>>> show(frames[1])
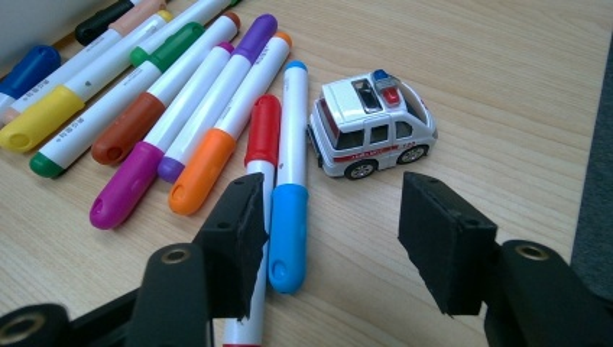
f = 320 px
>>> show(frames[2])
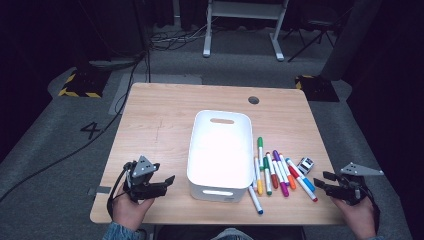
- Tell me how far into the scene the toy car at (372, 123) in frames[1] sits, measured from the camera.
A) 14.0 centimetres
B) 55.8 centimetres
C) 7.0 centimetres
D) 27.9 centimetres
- A
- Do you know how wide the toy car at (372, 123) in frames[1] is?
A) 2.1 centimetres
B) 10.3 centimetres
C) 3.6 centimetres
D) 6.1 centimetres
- D
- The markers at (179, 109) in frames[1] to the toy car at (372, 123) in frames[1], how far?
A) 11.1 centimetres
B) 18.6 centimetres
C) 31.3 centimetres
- A
